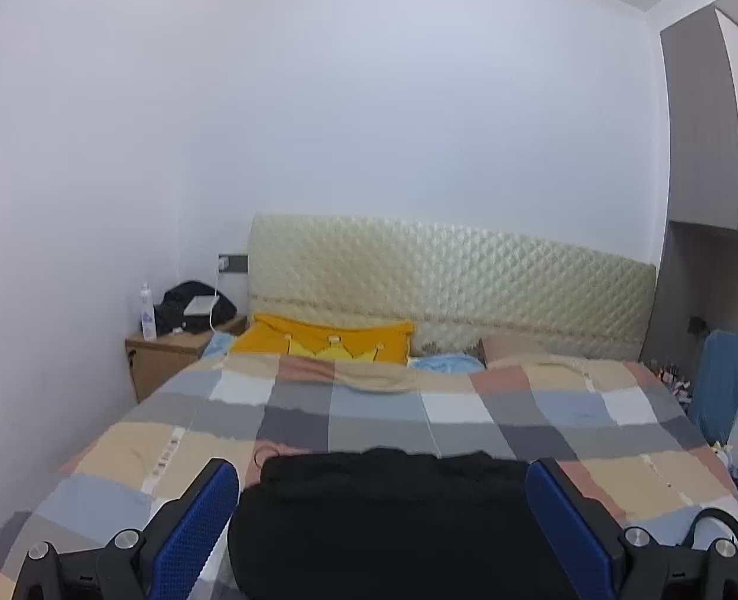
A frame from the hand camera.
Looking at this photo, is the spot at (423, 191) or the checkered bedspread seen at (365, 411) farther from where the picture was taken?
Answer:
I'd go with the spot at (423, 191).
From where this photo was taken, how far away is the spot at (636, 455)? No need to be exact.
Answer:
Its depth is about 0.7 m.
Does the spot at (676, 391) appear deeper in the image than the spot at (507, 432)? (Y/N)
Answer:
Y
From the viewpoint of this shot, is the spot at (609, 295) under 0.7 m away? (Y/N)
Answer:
N
